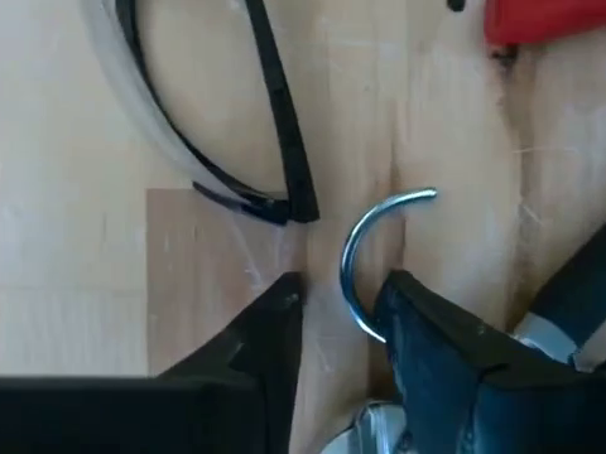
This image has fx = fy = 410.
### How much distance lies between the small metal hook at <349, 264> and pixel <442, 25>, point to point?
2.3 in

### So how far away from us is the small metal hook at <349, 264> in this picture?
3.9 in

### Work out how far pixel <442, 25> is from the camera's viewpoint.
3.6 in

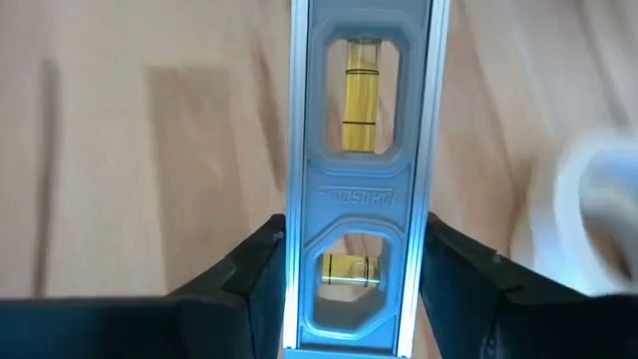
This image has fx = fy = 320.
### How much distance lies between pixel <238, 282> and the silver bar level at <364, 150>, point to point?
1.9 in

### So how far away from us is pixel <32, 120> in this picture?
6.3 in

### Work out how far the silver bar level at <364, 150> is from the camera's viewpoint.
3.5 in

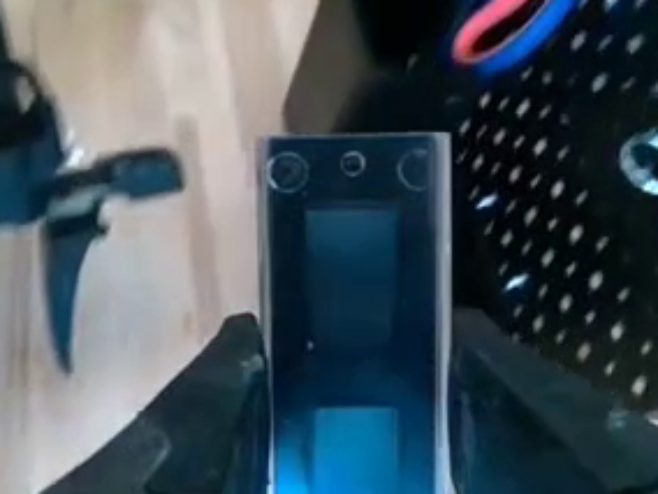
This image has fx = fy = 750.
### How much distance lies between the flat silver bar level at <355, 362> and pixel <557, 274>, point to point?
11.8 in

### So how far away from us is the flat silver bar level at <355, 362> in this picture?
3.8 in

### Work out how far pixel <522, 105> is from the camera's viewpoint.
15.4 in

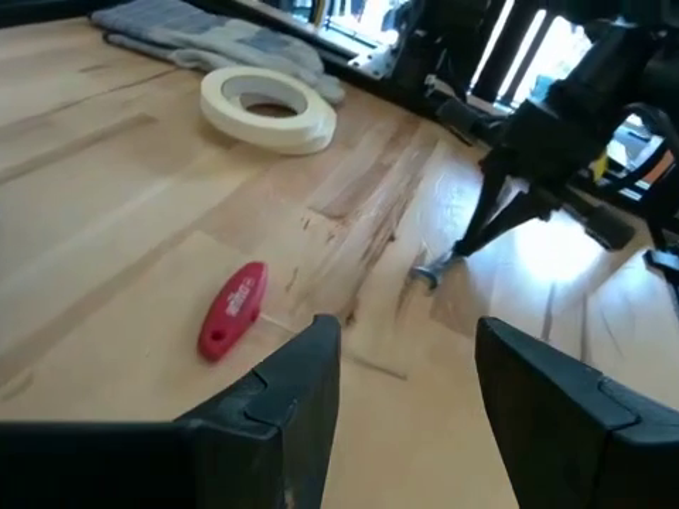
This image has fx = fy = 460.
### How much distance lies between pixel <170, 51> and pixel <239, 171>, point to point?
9.0 in

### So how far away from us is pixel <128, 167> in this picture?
14.4 in

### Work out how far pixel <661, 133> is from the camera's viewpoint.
11.5 in

